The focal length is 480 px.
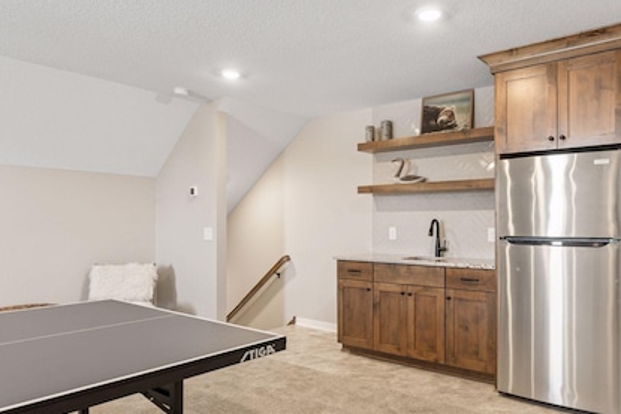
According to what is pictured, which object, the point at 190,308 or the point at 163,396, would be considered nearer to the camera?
the point at 163,396

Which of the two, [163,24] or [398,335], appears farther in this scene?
[398,335]

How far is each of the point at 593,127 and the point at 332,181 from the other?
2885mm

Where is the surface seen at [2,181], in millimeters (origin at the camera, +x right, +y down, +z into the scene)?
(-2633, -208, 4329)

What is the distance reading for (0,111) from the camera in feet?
13.2

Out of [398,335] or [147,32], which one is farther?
[398,335]

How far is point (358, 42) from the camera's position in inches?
127

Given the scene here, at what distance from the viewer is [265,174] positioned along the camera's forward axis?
235 inches

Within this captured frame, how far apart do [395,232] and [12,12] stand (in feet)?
11.4

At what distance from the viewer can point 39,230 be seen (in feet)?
14.8

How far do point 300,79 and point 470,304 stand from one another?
2.28m

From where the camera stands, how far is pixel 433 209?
4.55 m

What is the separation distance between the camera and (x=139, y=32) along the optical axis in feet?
10.2

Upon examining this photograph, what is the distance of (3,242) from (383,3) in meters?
3.72

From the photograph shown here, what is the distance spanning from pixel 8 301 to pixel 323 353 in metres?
2.82

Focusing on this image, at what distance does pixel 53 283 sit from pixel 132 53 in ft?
7.76

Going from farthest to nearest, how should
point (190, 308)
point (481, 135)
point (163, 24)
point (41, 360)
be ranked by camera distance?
point (190, 308) → point (481, 135) → point (163, 24) → point (41, 360)

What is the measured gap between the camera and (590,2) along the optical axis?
2.58m

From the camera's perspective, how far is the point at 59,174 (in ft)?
15.3

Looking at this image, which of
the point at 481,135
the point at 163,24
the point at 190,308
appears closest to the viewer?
the point at 163,24

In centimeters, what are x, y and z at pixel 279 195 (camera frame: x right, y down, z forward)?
(-37, -14, 592)

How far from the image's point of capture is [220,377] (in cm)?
387

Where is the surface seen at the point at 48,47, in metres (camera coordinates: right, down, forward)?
(-1.75, -1.07, 3.42)
